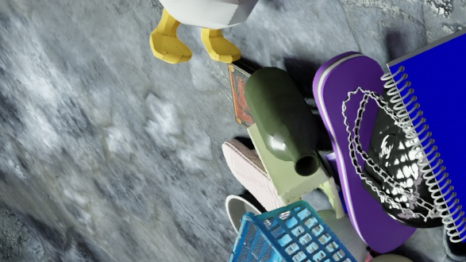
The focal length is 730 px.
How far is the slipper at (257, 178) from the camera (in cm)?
114.2
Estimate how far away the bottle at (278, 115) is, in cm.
92.4
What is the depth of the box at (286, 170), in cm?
97.7
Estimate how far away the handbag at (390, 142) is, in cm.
79.5
